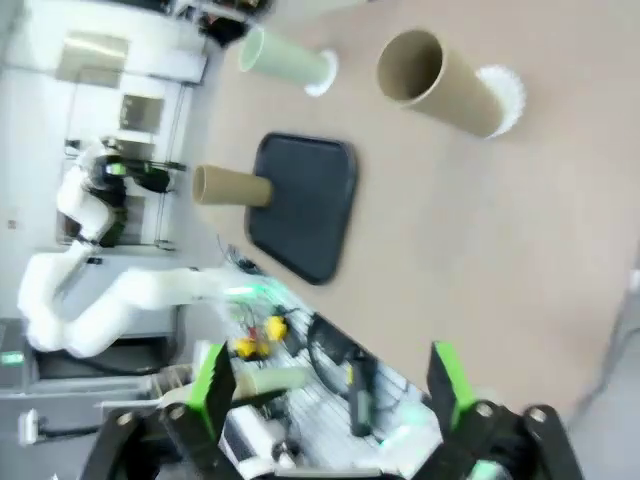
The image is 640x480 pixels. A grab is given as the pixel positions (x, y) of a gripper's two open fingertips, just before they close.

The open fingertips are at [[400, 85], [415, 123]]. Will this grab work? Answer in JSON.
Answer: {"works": false, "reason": "finger_hits_object"}

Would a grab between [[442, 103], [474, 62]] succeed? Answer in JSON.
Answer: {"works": false, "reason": "finger_hits_object"}

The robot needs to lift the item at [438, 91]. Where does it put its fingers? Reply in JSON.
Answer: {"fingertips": [[403, 110], [447, 38]]}

